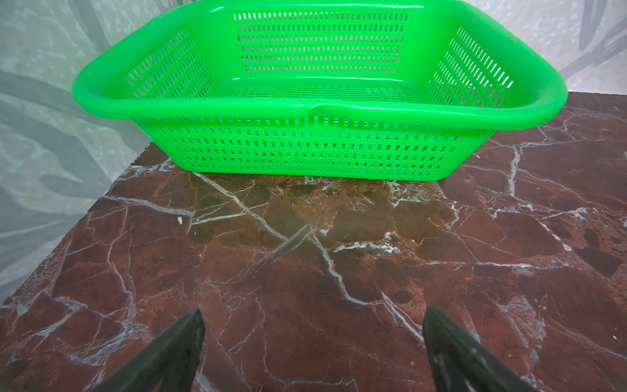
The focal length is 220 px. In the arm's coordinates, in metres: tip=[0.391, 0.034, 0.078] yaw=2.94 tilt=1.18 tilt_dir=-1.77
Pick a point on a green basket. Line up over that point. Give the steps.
Green basket: pixel (373, 91)
Spot straight below the gripper: (314, 346)
Offset right in the picture ≈ 0.092 m
Offset up in the picture ≈ 0.296 m
Picture right, in the arm's axes = (cos(yaw), sin(yaw)) = (cos(2.94), sin(2.94)) = (-0.980, 0.200)
Picture up, in the arm's axes = (-sin(yaw), cos(yaw)) = (-0.200, -0.980)
Move = offset right × picture right + offset up × picture up = 0.092 × (-0.980, 0.200) + 0.296 × (-0.200, -0.980) = (-0.149, -0.272) m
New position = tip + move = (0.391, 0.034) + (-0.149, -0.272) = (0.242, -0.238) m
Distance to move = √((-0.149)² + (-0.272)²) = 0.310 m
Lined up already (within 0.02 m)? 0.310 ≥ 0.02, so no
